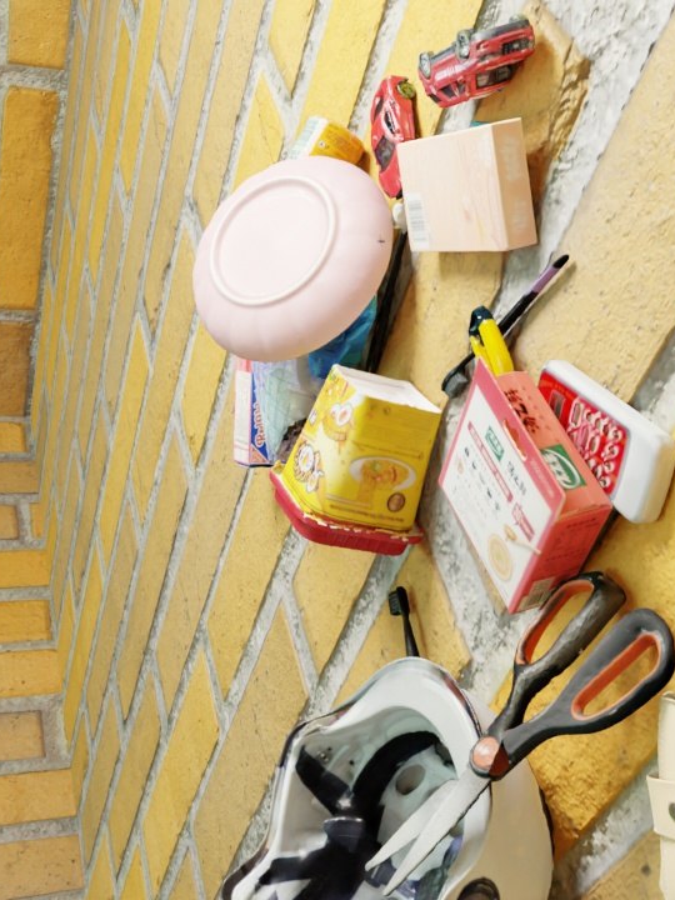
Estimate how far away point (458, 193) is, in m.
0.814
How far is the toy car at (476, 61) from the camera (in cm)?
79.7
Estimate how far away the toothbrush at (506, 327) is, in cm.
80.6
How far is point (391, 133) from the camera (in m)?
0.932
